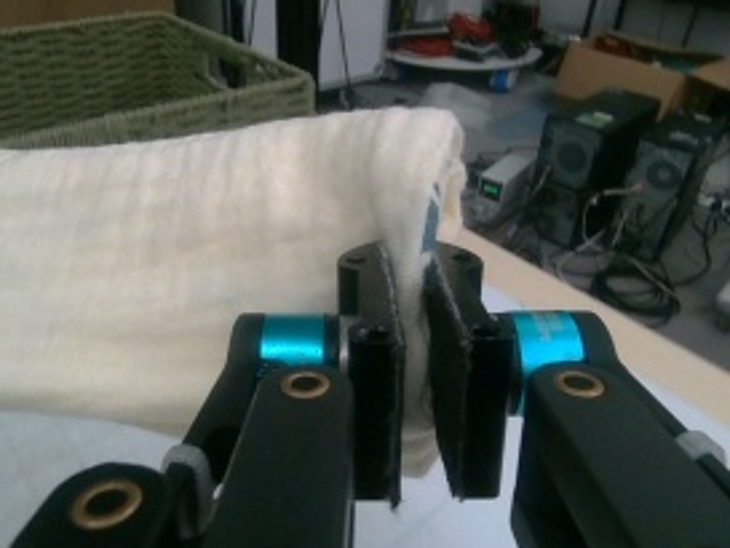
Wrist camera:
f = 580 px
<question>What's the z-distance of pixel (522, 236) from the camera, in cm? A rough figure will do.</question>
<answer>Depth: 170 centimetres.</answer>
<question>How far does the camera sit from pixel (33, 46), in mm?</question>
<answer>That's 510 millimetres.</answer>
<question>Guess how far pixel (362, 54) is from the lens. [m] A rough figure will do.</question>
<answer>About 2.39 metres from the camera.</answer>
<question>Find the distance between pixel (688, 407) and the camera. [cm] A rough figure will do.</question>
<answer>Around 34 centimetres.</answer>
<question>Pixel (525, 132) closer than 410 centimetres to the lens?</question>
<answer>Yes</answer>
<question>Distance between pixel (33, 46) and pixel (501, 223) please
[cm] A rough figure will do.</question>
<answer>My estimate is 141 centimetres.</answer>
